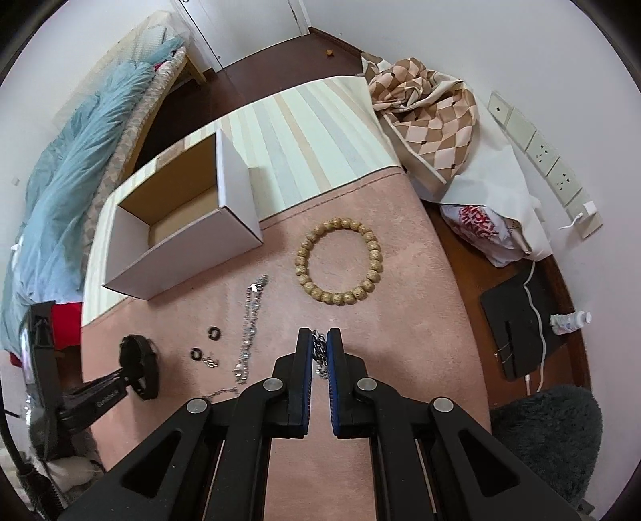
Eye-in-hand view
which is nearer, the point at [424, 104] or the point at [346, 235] The point at [346, 235].
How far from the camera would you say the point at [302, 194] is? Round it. Approximately 0.24 m.
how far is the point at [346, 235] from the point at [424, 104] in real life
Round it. Approximately 0.59 m.
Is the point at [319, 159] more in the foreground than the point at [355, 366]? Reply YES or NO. NO.
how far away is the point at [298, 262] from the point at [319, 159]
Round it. Approximately 0.12 m.
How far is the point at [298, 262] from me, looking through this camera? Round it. Approximately 0.21 m.
